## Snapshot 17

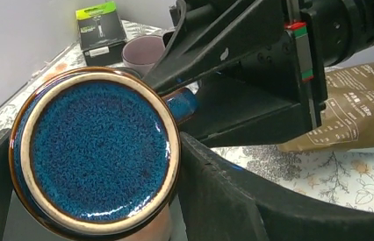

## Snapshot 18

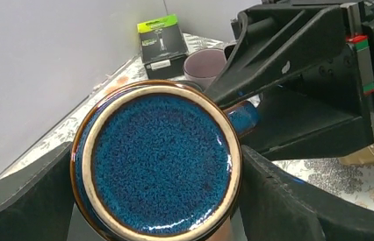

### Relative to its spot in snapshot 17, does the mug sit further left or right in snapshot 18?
right

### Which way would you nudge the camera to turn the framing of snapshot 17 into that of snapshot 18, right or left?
left

